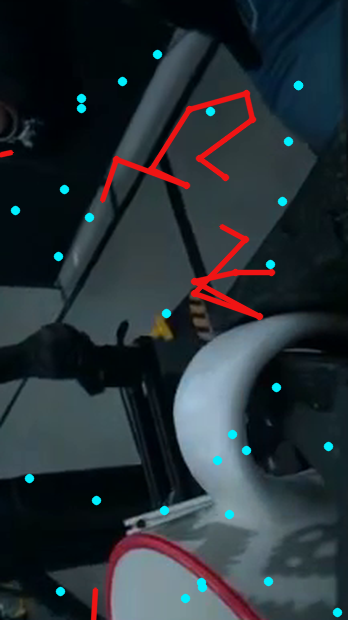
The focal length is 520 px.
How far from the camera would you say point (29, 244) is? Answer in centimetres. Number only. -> 313
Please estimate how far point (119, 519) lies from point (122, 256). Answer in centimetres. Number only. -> 222
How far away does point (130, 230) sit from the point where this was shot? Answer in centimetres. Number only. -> 268
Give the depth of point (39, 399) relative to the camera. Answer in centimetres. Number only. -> 362
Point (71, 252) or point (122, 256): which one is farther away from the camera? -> point (71, 252)
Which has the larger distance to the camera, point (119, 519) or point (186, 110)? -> point (186, 110)
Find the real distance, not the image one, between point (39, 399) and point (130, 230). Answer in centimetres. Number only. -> 157
